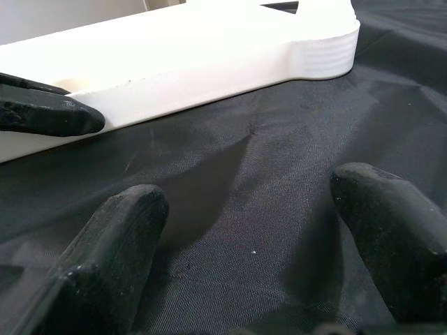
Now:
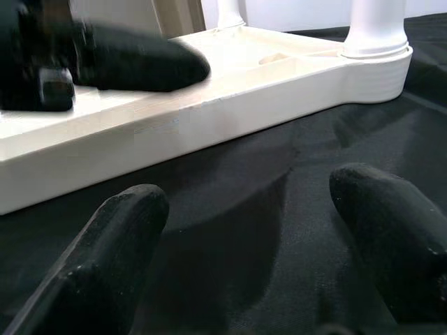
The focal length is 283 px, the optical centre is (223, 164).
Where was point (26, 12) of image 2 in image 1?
out of view
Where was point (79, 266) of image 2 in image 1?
on the gripper
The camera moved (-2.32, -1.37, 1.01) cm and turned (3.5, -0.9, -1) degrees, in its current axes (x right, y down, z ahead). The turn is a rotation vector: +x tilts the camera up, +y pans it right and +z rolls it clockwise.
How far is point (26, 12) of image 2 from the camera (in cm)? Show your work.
Same point in image 1: out of view, so can't triangulate
Depth by eye ~ 9.6 cm
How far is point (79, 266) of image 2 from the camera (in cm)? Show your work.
Same point in image 1: it moves with the camera, so can't triangulate
Depth by eye ~ 5.7 cm
